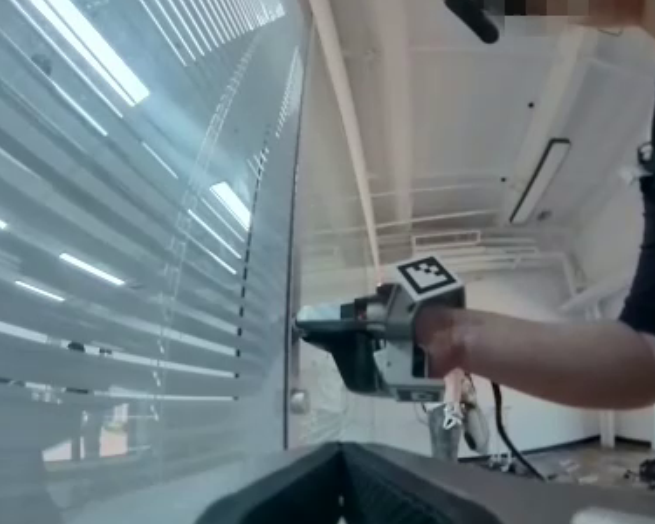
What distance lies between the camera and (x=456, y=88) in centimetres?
209.7

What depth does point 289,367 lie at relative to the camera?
29.6 cm

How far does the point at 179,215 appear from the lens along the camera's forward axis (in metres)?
0.192

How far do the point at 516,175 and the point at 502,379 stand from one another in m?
3.568

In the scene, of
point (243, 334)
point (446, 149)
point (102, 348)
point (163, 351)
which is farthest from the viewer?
point (446, 149)

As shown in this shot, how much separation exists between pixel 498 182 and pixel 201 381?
3.787m

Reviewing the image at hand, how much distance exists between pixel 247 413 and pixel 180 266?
14.9 cm

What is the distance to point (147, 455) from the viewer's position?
0.376ft

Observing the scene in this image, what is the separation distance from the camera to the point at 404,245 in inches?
153.86

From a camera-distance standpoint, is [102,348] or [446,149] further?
[446,149]

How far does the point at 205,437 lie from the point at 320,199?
55.7 centimetres

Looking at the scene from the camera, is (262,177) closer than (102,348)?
No

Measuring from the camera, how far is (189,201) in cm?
20.5

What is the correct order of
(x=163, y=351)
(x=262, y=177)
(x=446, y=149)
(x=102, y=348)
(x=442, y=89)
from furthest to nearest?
(x=446, y=149), (x=442, y=89), (x=262, y=177), (x=163, y=351), (x=102, y=348)

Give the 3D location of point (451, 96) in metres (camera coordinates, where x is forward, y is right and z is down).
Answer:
(2.184, 1.117, -1.559)

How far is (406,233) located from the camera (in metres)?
3.927

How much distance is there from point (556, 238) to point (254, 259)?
4530 millimetres

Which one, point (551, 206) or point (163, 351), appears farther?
point (551, 206)

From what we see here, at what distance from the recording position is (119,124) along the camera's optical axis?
5.54 inches

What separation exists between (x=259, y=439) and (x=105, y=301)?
0.646 ft

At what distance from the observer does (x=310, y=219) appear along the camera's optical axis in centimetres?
51.8

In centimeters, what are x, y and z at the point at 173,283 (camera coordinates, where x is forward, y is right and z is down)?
(17.6, -11.2, 1.3)

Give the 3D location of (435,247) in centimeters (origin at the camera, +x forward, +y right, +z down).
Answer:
(346.6, 146.3, -23.0)
